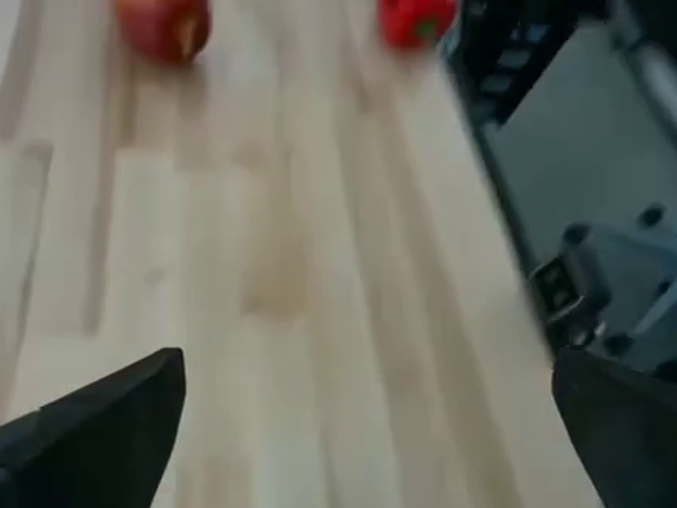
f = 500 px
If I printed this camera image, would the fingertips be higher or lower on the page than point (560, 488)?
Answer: Higher
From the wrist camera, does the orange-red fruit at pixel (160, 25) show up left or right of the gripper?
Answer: Left
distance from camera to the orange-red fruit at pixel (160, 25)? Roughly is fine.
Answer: Roughly 392 mm
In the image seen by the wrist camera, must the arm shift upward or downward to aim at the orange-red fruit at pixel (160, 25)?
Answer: Up
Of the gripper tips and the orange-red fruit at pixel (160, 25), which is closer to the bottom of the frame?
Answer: The gripper tips
